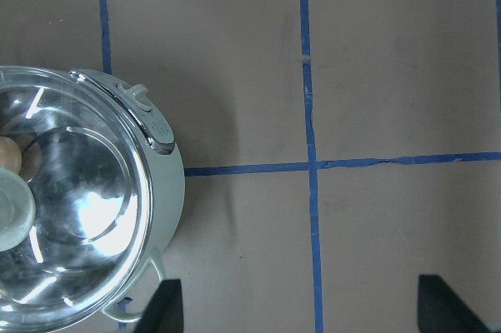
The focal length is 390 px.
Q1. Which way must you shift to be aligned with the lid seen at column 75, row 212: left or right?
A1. left

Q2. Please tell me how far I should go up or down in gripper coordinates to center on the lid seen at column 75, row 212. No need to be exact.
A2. down: 4 cm

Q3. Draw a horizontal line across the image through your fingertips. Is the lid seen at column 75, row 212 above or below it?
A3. above

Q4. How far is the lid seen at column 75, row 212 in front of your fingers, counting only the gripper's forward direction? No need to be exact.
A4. ~27 cm

